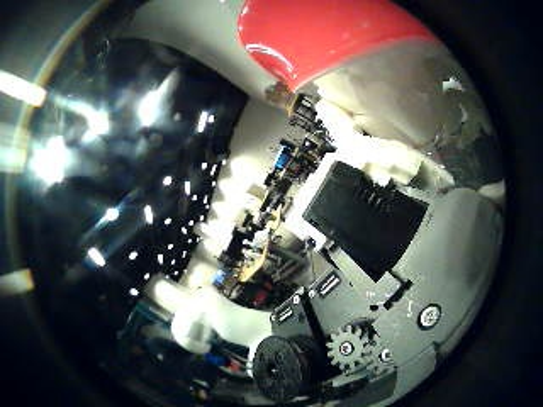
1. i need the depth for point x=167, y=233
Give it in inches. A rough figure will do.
About 168 in.
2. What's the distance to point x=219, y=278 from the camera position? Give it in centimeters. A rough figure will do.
About 288 cm.
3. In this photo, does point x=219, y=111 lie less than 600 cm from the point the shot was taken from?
Yes.
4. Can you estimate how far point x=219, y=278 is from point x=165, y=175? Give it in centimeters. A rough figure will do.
About 338 cm.
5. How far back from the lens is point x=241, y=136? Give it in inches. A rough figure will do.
About 222 in.
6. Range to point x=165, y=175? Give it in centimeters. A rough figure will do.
About 319 cm.
